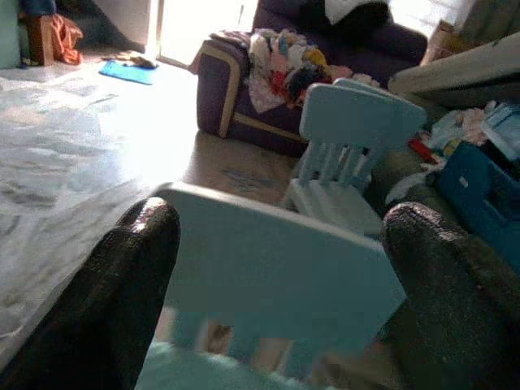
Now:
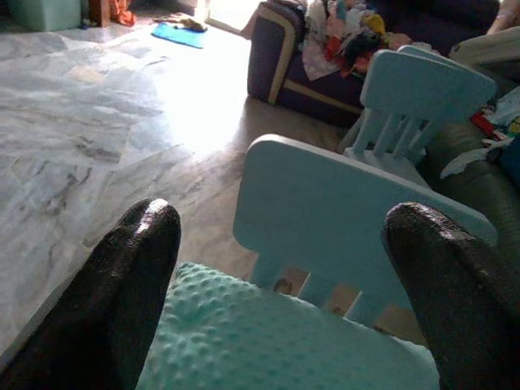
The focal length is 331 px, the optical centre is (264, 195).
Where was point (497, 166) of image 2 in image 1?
[435, 189]
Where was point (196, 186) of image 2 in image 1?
hidden
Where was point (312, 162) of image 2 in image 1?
[217, 208]
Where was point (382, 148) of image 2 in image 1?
[327, 177]
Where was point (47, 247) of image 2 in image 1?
out of view
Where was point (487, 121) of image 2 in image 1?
[424, 146]
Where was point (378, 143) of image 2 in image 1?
[323, 172]
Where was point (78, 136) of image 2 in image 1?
[6, 182]
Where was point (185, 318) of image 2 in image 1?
out of view
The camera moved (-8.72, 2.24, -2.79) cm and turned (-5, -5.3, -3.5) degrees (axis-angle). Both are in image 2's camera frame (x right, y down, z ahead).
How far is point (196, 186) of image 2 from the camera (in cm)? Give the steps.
In image 1: hidden, so can't triangulate
Estimated depth ~ 133.1 cm
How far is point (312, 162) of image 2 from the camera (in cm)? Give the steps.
In image 1: (217, 208)
Lens distortion: small
Corrected for the turn = (217, 208) rotated by (5, 5.3, 3.5) degrees = (248, 177)
Shift in x = 248 - 312 = -64 px
Pixels from centre = 248 - 264 = -16 px
Depth = (focal length * move right - pixels from centre * move ahead) / shift = (331 * (-8.72) - (-16) * (-2.79)) / (-64) = (-2886.32 - 44.64) / (-64) = -2930.96 / (-64) = 45.8 cm
